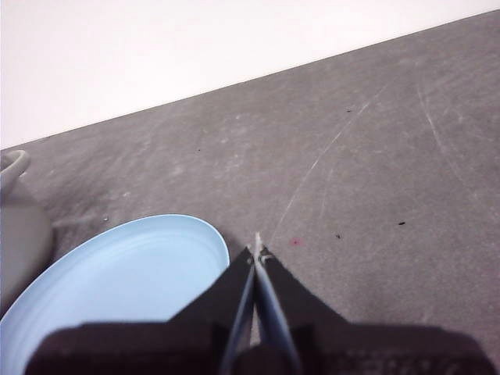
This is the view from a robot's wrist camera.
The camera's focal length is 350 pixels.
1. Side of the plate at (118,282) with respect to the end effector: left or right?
Left!
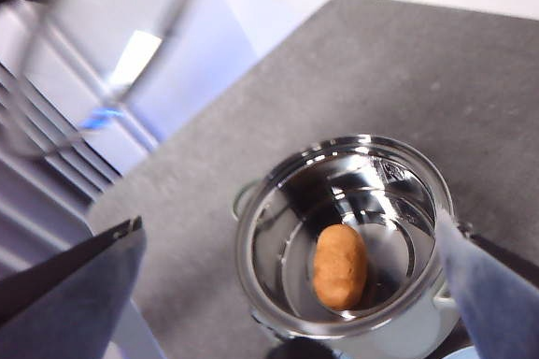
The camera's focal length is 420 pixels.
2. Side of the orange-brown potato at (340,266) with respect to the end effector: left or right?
Right!
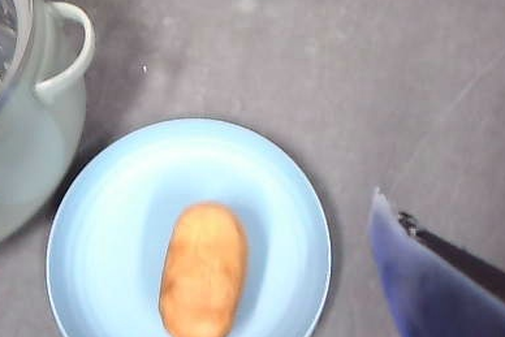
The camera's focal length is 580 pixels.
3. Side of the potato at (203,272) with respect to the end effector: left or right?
Right!
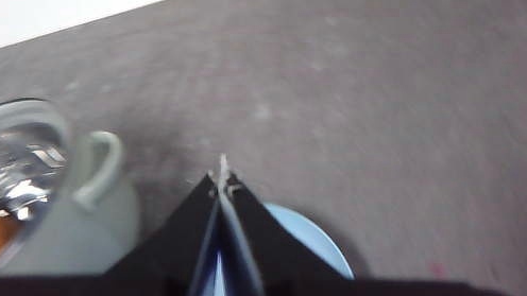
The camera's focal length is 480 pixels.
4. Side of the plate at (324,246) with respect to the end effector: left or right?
Right!
